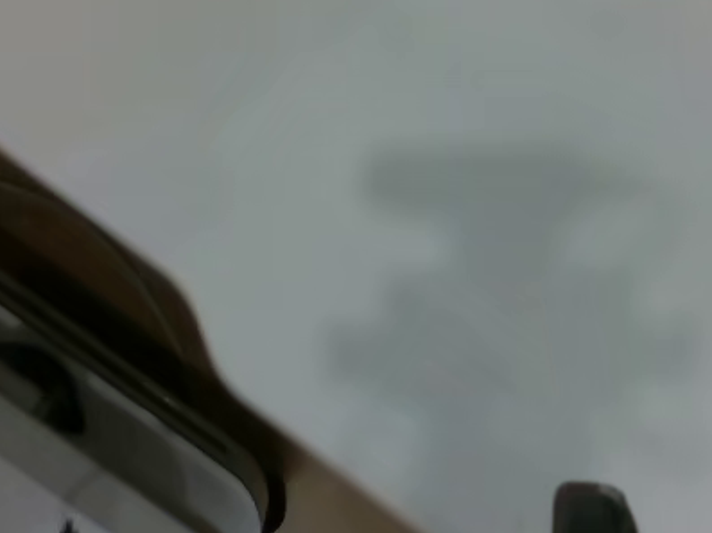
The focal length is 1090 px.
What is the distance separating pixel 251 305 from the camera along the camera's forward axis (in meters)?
0.497

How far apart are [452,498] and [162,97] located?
22.4 cm

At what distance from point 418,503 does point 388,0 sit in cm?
22.8

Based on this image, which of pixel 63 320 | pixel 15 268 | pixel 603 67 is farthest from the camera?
pixel 15 268

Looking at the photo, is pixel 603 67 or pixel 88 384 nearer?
pixel 603 67

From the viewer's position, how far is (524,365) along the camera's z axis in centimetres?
49.6

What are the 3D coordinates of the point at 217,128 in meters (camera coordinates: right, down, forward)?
(-0.061, -0.061, 0.488)

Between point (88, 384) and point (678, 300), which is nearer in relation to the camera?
point (678, 300)

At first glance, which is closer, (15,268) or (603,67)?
(603,67)

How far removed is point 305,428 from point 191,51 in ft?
0.580

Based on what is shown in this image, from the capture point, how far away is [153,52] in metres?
0.486

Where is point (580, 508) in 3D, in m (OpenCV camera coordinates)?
(0.024, 0.026, 0.116)

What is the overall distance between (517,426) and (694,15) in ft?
0.659

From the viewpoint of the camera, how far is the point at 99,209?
1.621ft

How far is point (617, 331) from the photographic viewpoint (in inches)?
19.43

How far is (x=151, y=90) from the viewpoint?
487 millimetres

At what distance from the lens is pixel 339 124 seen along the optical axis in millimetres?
487

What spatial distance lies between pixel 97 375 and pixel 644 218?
61.1 centimetres

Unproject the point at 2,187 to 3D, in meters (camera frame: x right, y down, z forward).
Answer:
(-0.371, -0.083, 1.180)

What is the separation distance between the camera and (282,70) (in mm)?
485

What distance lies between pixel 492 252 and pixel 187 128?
147 millimetres

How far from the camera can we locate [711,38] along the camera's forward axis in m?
0.478

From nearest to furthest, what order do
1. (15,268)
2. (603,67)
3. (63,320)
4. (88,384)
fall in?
(603,67)
(88,384)
(63,320)
(15,268)
